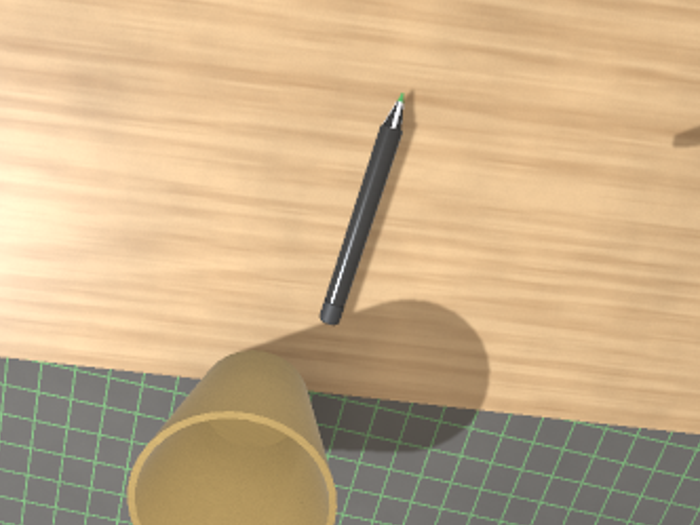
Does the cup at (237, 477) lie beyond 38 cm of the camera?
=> no
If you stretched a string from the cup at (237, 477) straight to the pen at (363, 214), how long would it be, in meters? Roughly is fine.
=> 0.15
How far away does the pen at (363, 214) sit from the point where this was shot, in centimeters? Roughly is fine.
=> 28
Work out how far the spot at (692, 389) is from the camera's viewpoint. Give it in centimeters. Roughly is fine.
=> 33
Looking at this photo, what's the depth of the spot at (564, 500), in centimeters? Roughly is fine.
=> 35
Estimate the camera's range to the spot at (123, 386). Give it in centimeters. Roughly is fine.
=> 31
